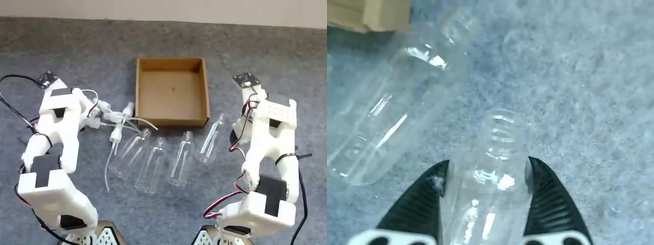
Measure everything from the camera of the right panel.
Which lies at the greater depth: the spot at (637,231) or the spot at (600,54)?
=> the spot at (637,231)
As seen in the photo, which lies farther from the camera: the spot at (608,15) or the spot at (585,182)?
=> the spot at (585,182)
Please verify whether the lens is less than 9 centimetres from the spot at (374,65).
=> no
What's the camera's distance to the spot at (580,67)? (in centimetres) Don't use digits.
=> fourteen centimetres
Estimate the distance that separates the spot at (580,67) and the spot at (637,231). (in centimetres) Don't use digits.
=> fourteen centimetres
